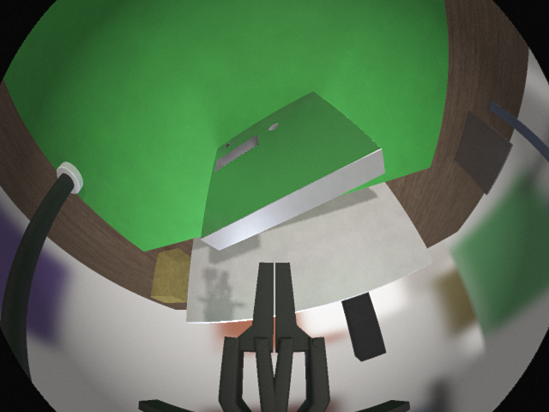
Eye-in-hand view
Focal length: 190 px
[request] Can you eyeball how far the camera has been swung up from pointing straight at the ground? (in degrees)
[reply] 48
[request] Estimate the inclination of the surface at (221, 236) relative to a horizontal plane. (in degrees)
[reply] 0
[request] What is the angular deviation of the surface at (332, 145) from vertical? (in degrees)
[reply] 0
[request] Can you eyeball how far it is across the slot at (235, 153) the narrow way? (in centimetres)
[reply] 3
